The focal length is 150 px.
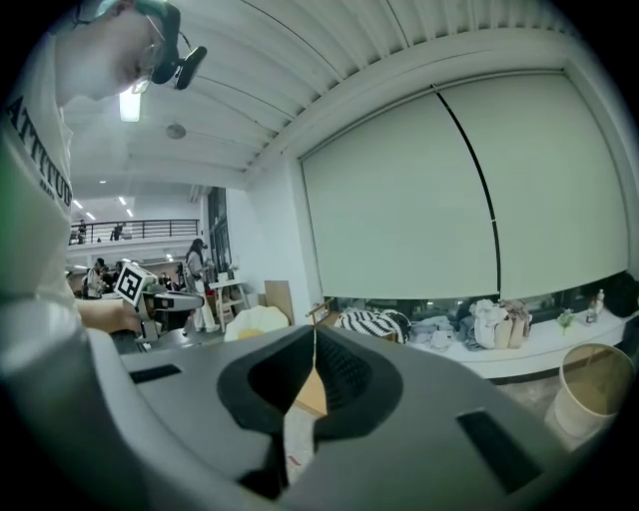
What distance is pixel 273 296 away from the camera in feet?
7.165

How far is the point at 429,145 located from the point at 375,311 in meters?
1.457

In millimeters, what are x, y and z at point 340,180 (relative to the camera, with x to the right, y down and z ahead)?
(250, -792, 1506)

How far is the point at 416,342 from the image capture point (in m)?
1.032

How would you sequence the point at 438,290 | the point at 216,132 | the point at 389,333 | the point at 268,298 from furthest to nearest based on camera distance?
1. the point at 268,298
2. the point at 216,132
3. the point at 438,290
4. the point at 389,333

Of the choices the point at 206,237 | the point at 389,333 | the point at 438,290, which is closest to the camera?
the point at 389,333

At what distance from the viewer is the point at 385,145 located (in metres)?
1.147

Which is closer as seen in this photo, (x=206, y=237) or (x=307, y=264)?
(x=307, y=264)

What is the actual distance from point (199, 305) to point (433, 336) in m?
1.448

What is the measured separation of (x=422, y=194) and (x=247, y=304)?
2.754 m

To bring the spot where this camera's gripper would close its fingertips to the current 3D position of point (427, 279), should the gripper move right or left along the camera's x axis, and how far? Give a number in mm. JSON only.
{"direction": "right", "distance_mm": 912}

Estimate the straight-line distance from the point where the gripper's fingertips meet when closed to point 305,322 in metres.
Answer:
1.863

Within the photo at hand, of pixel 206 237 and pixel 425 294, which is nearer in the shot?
pixel 425 294

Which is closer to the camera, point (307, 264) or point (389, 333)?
point (389, 333)

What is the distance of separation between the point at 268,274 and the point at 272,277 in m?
0.116

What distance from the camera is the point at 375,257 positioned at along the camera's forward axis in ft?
4.450

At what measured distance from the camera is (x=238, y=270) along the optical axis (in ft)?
7.707

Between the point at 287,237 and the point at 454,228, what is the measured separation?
5.604 feet

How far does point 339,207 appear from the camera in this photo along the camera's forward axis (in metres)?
1.549

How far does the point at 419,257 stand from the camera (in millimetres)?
1102

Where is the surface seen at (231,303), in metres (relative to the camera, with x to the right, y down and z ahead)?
(-1.427, 0.822, 2.235)

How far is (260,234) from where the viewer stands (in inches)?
90.47

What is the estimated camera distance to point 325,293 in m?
1.793

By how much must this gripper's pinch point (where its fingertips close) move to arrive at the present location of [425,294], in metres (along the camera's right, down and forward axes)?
(0.913, 0.288, 0.978)

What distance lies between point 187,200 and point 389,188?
26.848ft

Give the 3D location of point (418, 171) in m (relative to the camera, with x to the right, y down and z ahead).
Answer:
(0.834, -0.685, 1.015)

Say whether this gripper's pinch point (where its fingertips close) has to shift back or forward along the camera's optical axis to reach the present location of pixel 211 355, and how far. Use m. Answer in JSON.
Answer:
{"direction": "back", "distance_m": 0.058}
